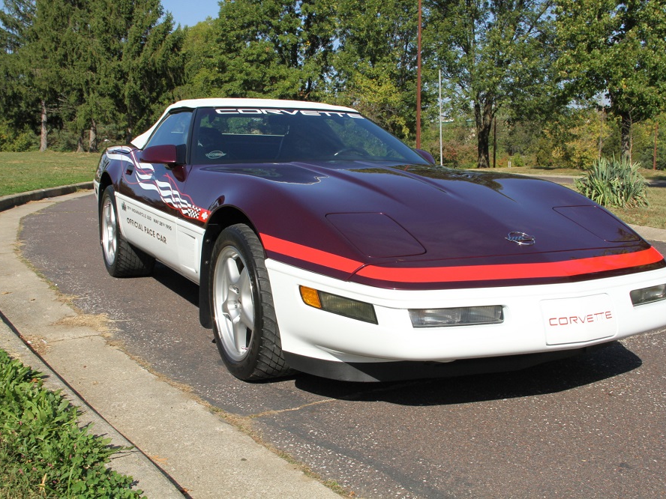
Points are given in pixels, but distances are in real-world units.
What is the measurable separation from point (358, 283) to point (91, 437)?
1.12 metres

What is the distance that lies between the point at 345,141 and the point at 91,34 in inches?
1662

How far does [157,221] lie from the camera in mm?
4490

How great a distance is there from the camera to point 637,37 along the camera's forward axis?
2576 centimetres

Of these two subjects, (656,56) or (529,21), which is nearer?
(656,56)

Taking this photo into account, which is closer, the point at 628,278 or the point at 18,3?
the point at 628,278

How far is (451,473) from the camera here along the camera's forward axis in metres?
2.47

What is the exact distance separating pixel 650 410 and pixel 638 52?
25.4m

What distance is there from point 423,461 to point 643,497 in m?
0.75

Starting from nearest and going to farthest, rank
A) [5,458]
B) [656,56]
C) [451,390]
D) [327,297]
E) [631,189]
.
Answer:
[5,458] → [327,297] → [451,390] → [631,189] → [656,56]

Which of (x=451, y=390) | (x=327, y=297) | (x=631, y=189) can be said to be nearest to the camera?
(x=327, y=297)

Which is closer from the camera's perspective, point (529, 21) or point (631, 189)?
point (631, 189)

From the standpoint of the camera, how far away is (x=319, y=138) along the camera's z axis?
4.50 m

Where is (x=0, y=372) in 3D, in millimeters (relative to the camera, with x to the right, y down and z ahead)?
(-1443, 532, 3049)

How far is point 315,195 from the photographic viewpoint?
3.19 meters

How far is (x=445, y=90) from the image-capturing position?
4429 centimetres

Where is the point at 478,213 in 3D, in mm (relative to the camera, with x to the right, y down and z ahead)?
(661, -162, 3176)

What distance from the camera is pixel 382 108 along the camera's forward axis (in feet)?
151

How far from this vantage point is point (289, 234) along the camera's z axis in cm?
301

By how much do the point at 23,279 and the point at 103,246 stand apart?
2.25 ft

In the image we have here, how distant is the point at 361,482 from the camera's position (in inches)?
94.8

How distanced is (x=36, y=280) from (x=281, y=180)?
316 centimetres

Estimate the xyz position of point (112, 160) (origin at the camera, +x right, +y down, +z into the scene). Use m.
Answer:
(-1.81, -0.73, 5.75)
